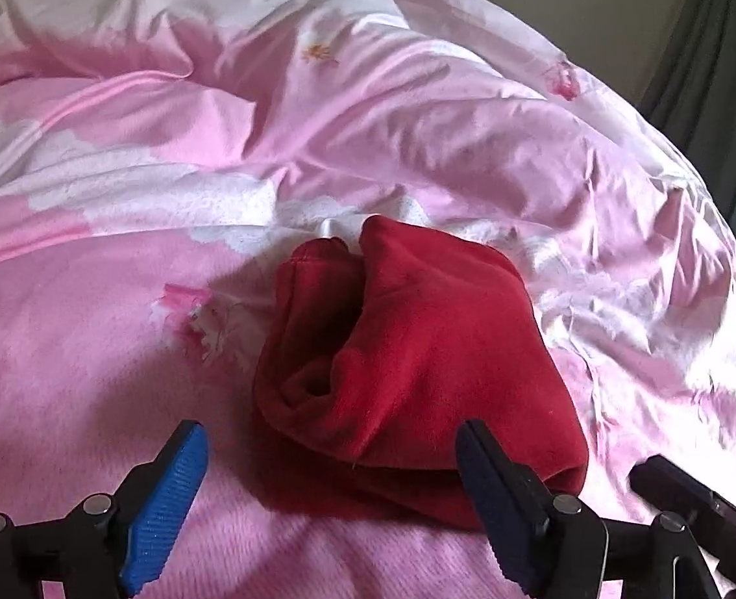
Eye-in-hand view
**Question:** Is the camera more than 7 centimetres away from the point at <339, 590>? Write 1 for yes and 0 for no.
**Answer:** 1

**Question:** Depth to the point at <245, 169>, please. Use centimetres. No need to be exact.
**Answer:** approximately 37 centimetres

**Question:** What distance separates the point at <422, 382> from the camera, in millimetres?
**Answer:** approximately 175 millimetres

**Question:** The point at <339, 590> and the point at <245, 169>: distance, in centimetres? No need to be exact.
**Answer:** approximately 36 centimetres

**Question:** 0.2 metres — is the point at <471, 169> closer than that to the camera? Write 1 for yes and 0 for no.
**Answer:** 0

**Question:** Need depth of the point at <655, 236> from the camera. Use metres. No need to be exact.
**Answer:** approximately 0.41 metres

